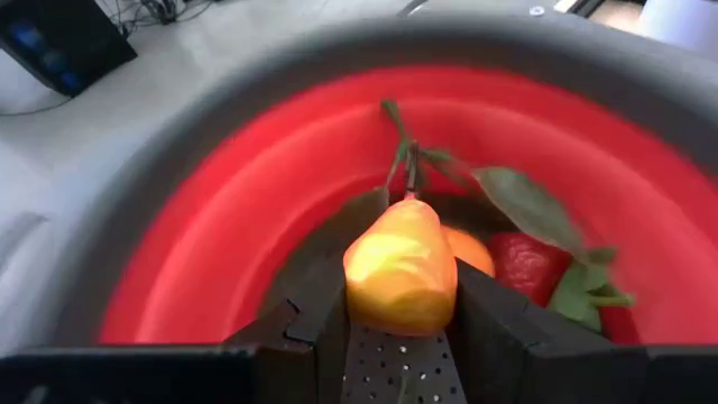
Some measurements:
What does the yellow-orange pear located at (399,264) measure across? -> approximately 0.028 meters
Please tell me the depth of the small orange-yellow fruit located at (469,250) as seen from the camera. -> approximately 0.129 meters
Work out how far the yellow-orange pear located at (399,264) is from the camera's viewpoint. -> approximately 0.084 meters
